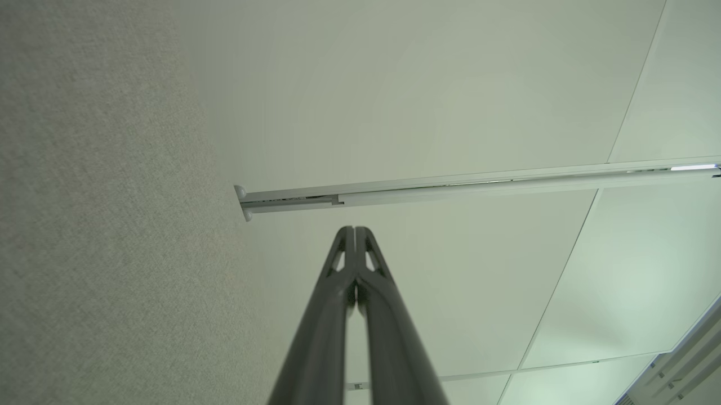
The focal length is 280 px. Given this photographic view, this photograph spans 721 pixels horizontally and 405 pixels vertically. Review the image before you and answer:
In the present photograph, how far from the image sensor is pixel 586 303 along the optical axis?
1.074m

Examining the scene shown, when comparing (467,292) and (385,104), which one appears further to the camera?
(467,292)

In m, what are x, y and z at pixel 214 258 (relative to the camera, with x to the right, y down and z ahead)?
(-0.163, 0.050, 0.300)

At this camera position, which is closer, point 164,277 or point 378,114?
point 164,277

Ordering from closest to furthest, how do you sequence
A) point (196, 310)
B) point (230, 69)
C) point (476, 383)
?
point (196, 310)
point (230, 69)
point (476, 383)

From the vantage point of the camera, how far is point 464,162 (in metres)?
0.756

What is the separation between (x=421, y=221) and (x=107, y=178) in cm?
76.1

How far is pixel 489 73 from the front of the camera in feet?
2.126

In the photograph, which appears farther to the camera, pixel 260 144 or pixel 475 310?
pixel 475 310

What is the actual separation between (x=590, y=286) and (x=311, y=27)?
1.267 meters

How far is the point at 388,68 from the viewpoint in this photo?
2.072ft

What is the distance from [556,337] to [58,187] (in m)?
1.549

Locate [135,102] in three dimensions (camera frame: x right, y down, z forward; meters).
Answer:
(-0.176, -0.085, 0.207)

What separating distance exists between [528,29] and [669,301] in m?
1.259

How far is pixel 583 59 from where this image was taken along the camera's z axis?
64.1cm

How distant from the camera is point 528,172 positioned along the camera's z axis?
2.534 feet

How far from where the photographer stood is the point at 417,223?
0.851 metres

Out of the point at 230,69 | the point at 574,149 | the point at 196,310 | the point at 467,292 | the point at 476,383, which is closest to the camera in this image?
the point at 196,310

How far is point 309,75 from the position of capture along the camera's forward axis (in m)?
0.628

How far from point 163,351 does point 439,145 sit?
69.4 centimetres

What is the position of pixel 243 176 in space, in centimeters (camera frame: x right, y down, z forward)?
(-32.4, -9.9, 74.6)

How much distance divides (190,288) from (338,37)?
1.890 feet

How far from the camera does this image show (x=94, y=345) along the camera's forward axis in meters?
0.148
